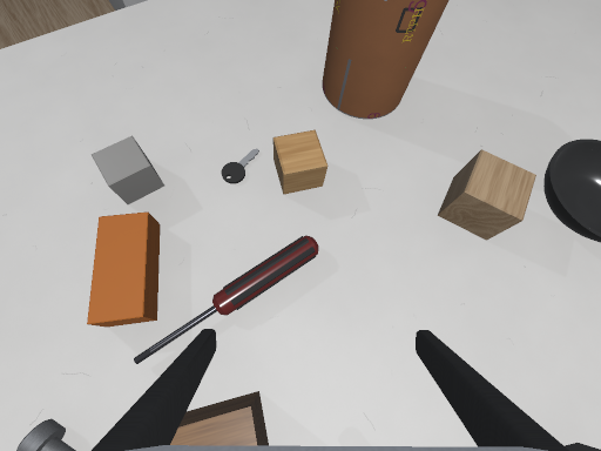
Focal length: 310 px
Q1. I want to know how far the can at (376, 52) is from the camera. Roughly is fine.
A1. 8 in

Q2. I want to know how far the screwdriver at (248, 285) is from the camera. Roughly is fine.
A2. 8 in

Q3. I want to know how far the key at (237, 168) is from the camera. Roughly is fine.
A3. 10 in

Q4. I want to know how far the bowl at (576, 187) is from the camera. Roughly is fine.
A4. 10 in

